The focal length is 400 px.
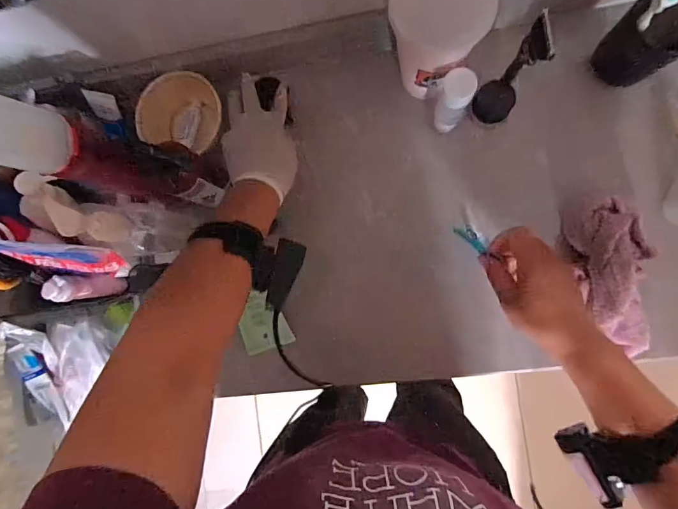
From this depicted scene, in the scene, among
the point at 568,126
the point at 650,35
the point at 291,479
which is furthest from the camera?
the point at 568,126

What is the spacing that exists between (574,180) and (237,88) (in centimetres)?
42.9

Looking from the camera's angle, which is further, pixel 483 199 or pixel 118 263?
pixel 483 199

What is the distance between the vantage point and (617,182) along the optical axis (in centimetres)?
48.5

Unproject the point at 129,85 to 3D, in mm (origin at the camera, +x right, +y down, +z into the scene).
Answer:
(-262, -211, 492)

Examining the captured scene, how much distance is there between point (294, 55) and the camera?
514 millimetres

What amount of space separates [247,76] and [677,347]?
1065 mm

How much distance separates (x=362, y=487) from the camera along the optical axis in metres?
0.286

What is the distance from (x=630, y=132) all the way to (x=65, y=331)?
69.3 centimetres

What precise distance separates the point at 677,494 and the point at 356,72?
1.711 feet

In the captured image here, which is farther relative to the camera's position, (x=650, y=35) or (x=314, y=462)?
(x=650, y=35)

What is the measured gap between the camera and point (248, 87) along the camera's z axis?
1.632ft

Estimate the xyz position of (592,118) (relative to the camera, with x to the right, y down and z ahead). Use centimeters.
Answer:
(29.7, -16.1, 48.0)

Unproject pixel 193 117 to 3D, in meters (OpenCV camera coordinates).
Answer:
(-0.195, -0.184, 0.529)

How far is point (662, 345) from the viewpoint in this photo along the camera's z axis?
0.956m

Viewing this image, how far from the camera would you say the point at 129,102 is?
496mm

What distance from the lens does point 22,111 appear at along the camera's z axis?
1.017ft

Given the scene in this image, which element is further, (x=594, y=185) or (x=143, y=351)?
(x=594, y=185)

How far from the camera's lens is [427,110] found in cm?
50.9

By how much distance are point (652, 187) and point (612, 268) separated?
4.82 inches

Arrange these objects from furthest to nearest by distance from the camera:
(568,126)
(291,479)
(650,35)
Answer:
(568,126), (650,35), (291,479)

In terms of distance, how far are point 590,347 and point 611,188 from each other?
21.8 cm

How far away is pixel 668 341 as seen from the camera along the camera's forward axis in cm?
94.0
